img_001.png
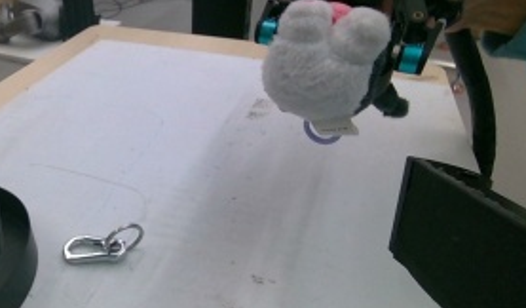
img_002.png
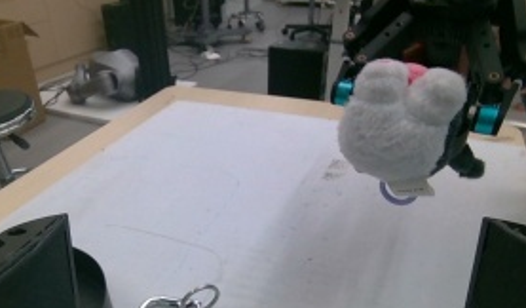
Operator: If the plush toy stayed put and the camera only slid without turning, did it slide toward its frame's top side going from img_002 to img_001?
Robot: No
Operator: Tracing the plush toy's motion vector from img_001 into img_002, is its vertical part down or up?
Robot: Down
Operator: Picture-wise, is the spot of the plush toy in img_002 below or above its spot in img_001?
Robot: Below
